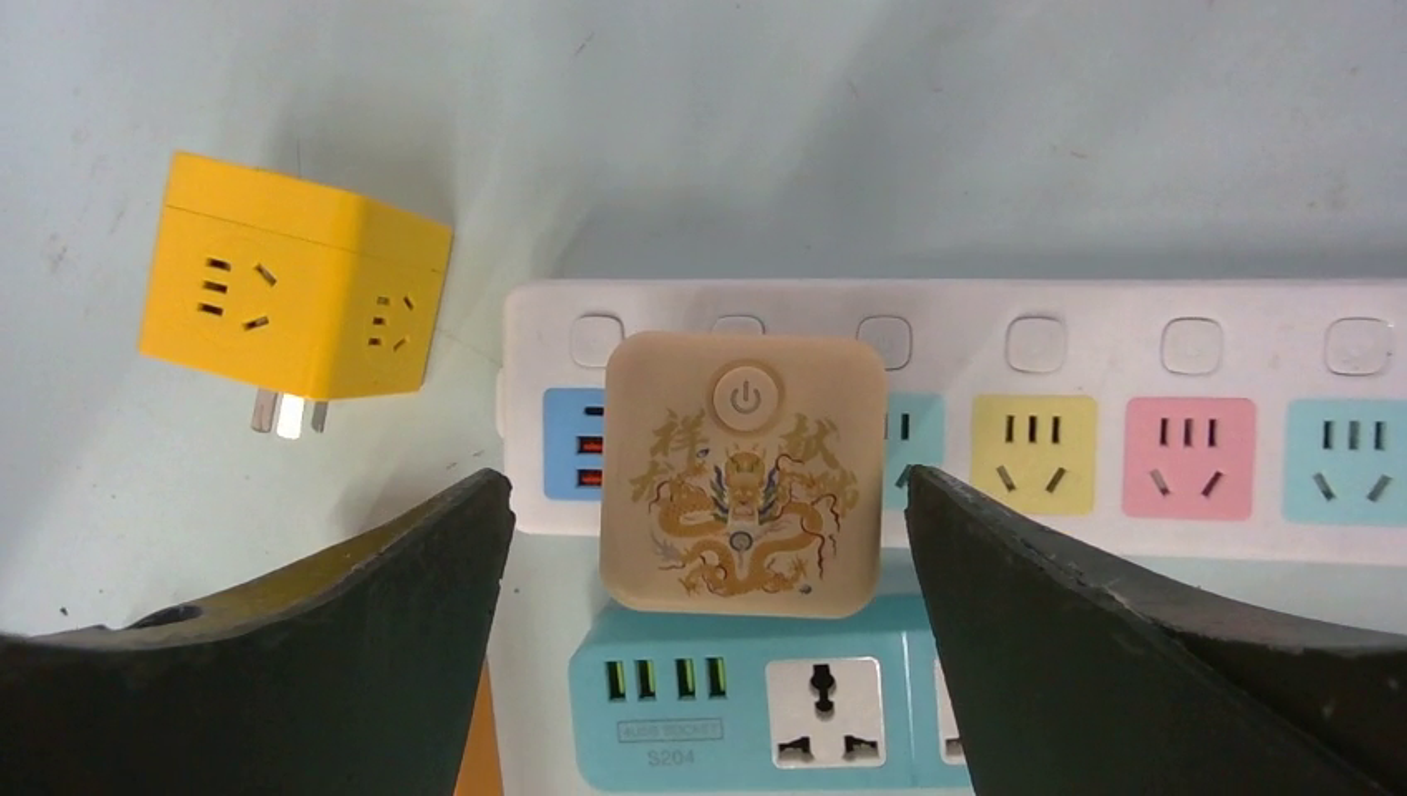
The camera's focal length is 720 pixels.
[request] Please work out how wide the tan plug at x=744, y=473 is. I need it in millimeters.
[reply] 56 millimeters
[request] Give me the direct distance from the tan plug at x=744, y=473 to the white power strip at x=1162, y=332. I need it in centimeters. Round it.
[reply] 13 centimeters
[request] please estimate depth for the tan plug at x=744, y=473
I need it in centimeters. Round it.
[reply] 14 centimeters
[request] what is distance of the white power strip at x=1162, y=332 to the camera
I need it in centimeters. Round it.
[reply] 20 centimeters
